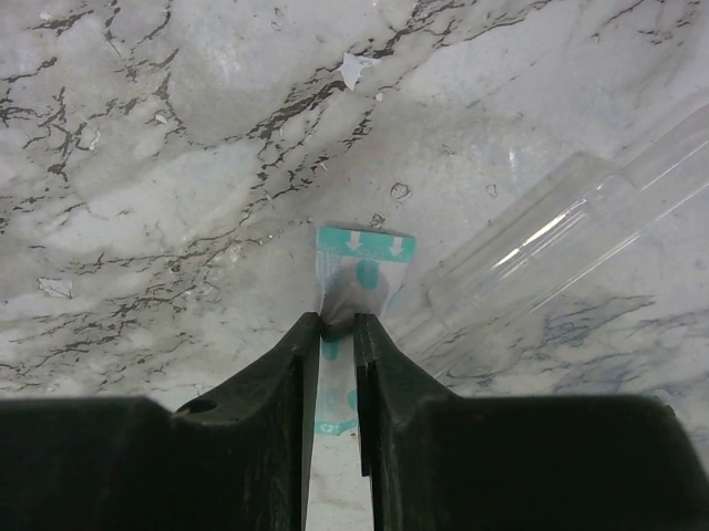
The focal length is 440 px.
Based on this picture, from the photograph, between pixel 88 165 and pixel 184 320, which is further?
pixel 184 320

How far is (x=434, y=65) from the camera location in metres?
0.12

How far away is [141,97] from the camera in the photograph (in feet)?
0.40

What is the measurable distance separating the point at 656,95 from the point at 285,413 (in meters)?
0.13

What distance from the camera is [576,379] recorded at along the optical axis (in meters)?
0.17

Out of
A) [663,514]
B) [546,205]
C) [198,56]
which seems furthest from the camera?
[546,205]

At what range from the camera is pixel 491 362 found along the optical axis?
167 mm

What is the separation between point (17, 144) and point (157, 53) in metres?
0.05

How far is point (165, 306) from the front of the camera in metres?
0.15

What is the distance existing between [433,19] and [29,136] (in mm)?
119

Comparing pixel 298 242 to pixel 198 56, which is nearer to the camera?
pixel 198 56

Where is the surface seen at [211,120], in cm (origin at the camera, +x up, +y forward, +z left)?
(4.2, 12.4, 4.1)

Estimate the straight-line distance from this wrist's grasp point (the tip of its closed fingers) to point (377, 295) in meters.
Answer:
0.02

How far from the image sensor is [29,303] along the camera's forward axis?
151 millimetres

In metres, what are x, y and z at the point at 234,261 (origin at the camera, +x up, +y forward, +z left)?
(0.002, 0.145, 0.041)

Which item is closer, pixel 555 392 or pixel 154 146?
pixel 154 146

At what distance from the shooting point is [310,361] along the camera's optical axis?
116 millimetres

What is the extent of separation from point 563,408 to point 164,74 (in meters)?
0.13

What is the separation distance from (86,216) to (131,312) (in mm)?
37

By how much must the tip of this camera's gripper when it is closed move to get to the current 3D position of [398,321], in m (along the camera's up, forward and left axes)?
(-0.001, 0.008, -0.022)

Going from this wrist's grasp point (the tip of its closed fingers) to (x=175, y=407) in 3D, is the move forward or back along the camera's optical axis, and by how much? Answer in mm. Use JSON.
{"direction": "forward", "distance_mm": 26}

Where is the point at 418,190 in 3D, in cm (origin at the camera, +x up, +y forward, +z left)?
(2.4, 13.4, -1.9)

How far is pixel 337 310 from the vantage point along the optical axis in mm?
153

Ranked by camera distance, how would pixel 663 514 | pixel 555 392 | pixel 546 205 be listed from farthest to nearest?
pixel 555 392
pixel 546 205
pixel 663 514

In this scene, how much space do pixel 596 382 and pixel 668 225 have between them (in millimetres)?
68

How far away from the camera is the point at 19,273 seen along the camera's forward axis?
0.477 feet

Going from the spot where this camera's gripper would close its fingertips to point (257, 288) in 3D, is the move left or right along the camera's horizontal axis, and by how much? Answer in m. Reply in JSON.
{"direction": "left", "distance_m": 0.027}
